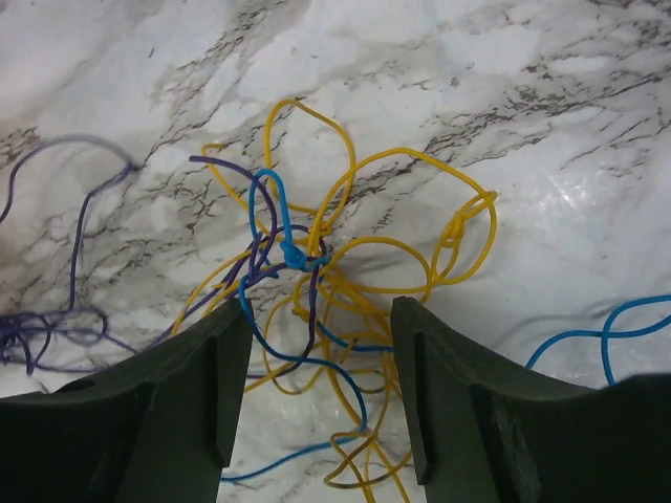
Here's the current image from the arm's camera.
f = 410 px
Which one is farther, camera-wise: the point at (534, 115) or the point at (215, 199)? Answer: point at (215, 199)
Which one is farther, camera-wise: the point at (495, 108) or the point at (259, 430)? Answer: point at (259, 430)
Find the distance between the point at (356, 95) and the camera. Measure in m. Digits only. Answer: 0.168
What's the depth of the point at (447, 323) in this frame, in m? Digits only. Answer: 0.158
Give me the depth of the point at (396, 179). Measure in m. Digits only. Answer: 0.163
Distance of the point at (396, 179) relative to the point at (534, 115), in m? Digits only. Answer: 0.054
